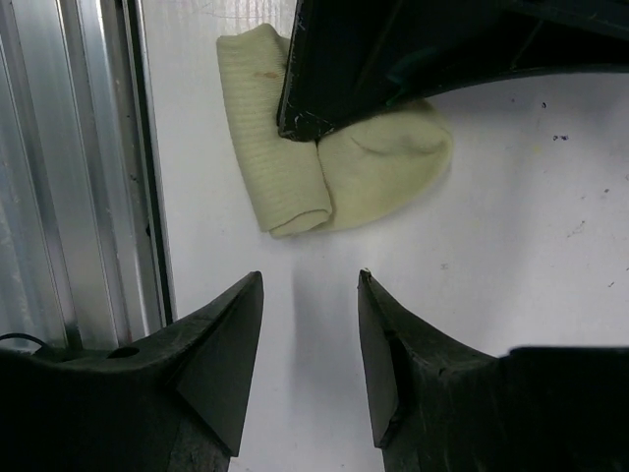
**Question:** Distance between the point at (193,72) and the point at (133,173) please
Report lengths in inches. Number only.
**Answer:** 2.2

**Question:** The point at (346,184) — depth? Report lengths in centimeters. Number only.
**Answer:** 16.8

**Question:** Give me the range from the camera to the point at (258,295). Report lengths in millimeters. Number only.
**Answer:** 142

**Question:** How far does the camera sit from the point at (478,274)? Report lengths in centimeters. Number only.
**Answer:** 18.7

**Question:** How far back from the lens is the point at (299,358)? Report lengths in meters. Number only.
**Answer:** 0.209

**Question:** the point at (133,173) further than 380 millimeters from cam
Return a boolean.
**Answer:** false

